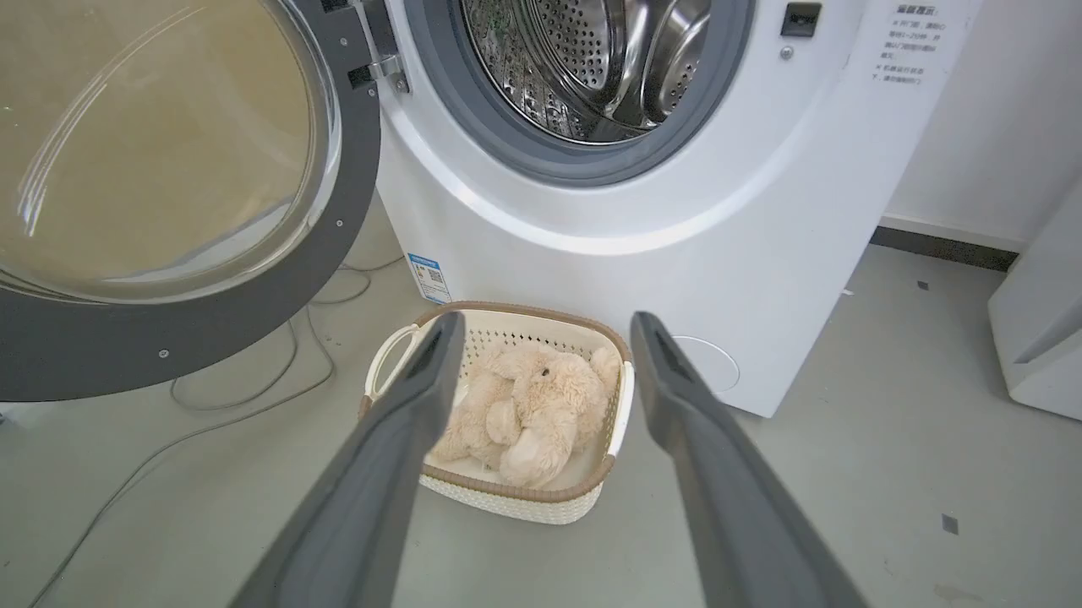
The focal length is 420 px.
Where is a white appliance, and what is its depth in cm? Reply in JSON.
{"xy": [707, 233], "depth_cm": 41.3}
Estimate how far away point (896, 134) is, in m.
0.288
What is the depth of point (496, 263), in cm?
60.9
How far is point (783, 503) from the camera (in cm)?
6.4
